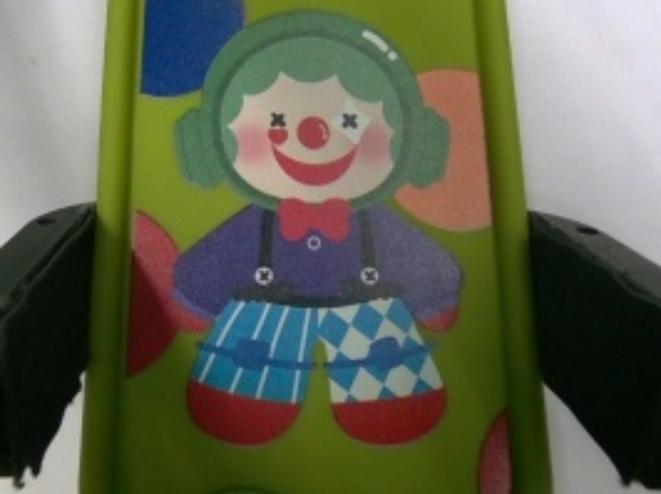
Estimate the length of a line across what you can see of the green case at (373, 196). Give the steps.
Real size ~ 6.4 cm
Endpoints: (98, 196), (523, 196)
Size in pixels = 523 - 98 = 425 px
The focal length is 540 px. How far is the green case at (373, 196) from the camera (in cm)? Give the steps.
Depth = focal length * real size / size in pixels = 540 * 6.4 / 425 = 8.1 cm
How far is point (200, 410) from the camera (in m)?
0.075
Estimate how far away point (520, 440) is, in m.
0.074
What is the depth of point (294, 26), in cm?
8.8
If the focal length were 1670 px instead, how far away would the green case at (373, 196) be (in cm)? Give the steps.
Depth = focal length * real size / size in pixels = 1670 * 6.4 / 425 = 25.1 cm
